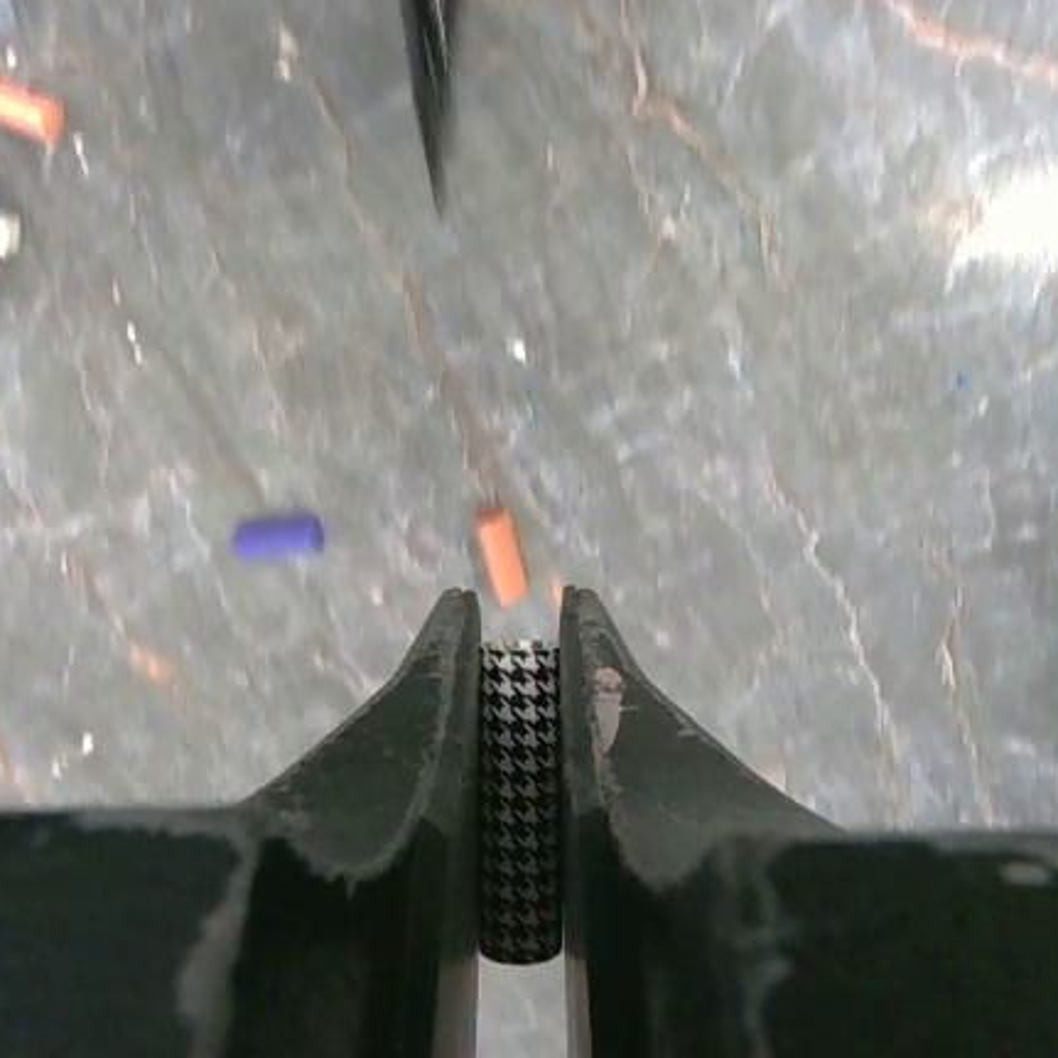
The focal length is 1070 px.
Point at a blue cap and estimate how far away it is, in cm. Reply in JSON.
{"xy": [278, 536], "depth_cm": 36.4}
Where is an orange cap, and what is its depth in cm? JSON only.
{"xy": [501, 556], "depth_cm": 34.7}
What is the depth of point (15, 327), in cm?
36.0
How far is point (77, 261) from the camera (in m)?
0.346
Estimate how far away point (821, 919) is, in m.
0.032
